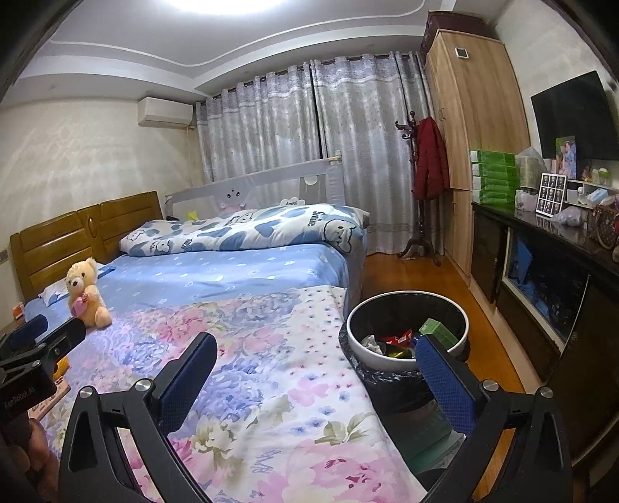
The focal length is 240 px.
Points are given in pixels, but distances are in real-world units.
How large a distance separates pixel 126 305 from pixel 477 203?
1927 millimetres

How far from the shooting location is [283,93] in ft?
7.009

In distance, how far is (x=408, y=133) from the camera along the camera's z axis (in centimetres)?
189.0

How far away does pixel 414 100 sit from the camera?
1808 millimetres

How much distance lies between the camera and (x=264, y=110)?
2.252m

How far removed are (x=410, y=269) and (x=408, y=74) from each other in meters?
2.033

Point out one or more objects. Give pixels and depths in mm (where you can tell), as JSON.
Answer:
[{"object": "trash bin", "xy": [406, 306], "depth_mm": 442}, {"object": "green box", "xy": [439, 332]}]

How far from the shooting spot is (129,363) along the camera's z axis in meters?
0.345

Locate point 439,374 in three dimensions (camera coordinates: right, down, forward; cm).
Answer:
(5.1, 4.5, 8.1)

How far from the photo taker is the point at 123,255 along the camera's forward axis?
1.664 m

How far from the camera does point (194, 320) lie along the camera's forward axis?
49.1 centimetres

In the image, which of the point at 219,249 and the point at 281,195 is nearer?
the point at 219,249

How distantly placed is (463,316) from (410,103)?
2.368 metres

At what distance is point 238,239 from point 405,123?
1.925m

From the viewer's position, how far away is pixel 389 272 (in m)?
2.047

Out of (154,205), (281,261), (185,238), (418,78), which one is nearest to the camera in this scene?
(281,261)

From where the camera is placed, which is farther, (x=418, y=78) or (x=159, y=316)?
(x=418, y=78)

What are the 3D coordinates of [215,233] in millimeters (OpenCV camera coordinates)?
(-611, -198, 1374)
